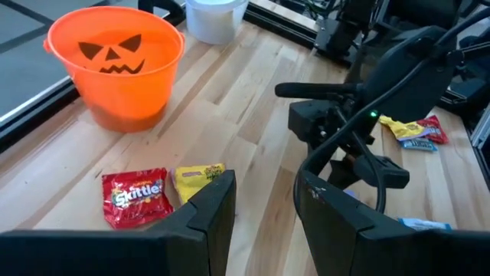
Up or down in the image to point at the orange bucket at pixel (118, 47)? up
Up or down in the image to point at the red candy packet at pixel (136, 204)? down
What forward distance along the gripper's pointing direction separates the fingertips from the red candy packet at pixel (136, 204) in centimeters? 14.7
Quick check: fingertips to the yellow packet at pixel (194, 176), along the approach axis, how far in centimeters? 19.3
Can you confirm the red candy packet at pixel (136, 204) lies to the right of the end effector? no
can u tell if the yellow packet at pixel (194, 176) is left or right of gripper left
After a 64 cm push forward along its pointing axis, is the end effector still shy of the orange bucket at pixel (118, 47)? no
How far do the fingertips need to slide left or right to match up with the orange bucket at pixel (118, 47) in centimeters? Count right as positive. -20.3
